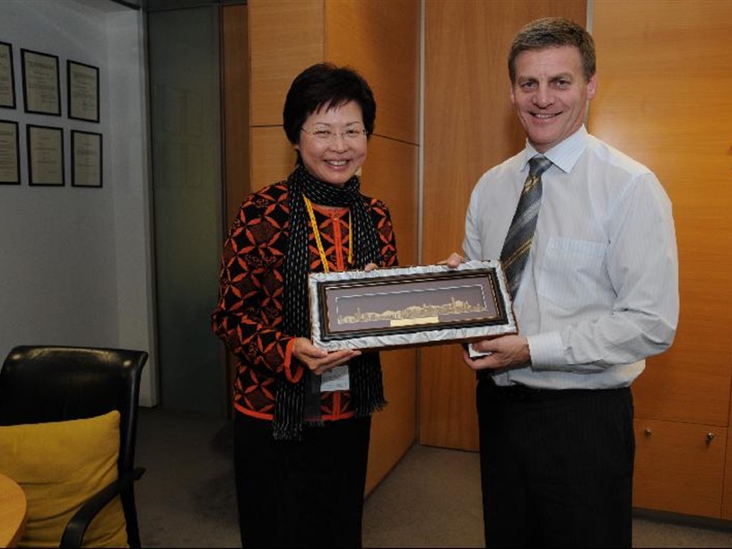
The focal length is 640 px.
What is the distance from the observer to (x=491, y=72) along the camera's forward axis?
3387mm

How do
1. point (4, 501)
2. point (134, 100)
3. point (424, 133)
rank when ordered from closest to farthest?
point (4, 501)
point (134, 100)
point (424, 133)

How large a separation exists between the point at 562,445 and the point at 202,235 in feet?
7.91

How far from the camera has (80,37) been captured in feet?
8.36

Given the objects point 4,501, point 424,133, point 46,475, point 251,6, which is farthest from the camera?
point 424,133

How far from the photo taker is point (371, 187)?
291cm

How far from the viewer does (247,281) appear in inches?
64.9

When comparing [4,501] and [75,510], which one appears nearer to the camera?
[4,501]

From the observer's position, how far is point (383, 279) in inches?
64.5

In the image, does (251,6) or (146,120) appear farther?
(146,120)

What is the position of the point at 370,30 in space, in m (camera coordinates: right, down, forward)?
(0.02, -1.08, 2.83)

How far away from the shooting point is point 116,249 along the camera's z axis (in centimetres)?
293

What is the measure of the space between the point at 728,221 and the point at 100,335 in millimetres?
2776

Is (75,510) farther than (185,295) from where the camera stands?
No

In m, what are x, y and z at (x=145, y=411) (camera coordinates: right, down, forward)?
(-1.20, 0.75, 3.52)

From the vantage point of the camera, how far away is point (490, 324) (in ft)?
5.13

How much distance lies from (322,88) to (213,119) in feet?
6.17

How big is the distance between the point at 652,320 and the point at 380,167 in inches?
69.6

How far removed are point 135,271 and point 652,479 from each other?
2626 millimetres

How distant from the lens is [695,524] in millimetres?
2890

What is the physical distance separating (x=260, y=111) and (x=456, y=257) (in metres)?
1.16

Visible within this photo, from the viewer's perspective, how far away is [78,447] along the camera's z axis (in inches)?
71.9

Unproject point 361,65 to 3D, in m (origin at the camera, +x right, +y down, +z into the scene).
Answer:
(-0.02, -0.90, 2.75)
